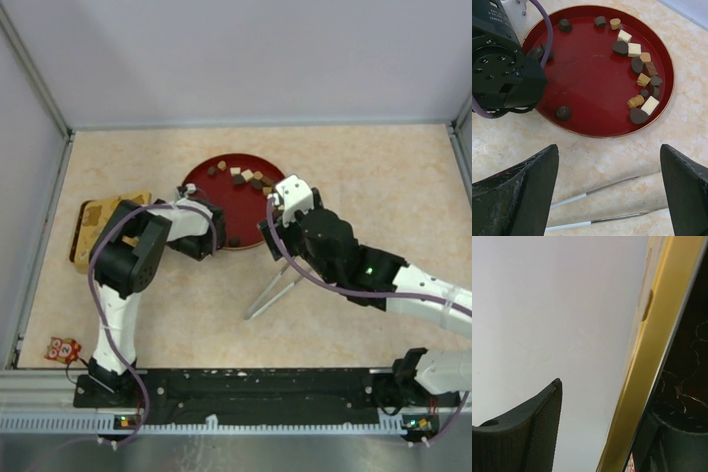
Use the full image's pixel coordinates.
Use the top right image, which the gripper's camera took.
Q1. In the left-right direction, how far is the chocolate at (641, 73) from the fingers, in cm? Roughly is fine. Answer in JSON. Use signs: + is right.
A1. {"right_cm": 6}

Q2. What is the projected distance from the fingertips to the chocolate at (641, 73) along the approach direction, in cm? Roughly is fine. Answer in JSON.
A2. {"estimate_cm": 26}

